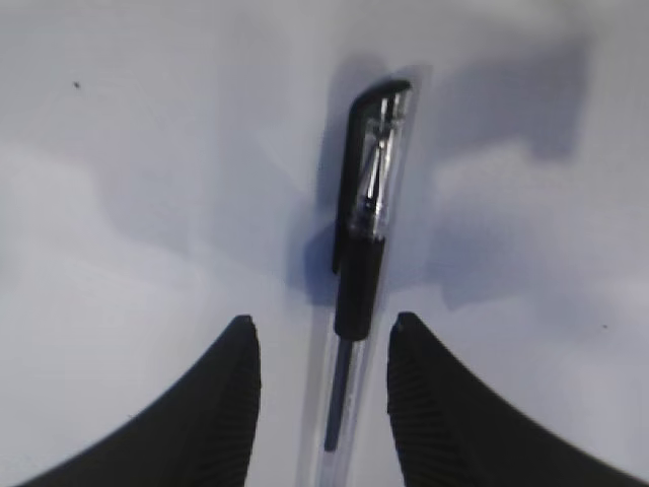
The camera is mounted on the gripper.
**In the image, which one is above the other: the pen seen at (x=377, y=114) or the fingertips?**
The pen seen at (x=377, y=114).

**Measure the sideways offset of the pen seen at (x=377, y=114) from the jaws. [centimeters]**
Right 1.3 centimeters.

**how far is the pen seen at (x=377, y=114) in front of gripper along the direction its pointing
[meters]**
0.011 meters.

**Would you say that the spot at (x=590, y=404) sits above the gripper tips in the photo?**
No.

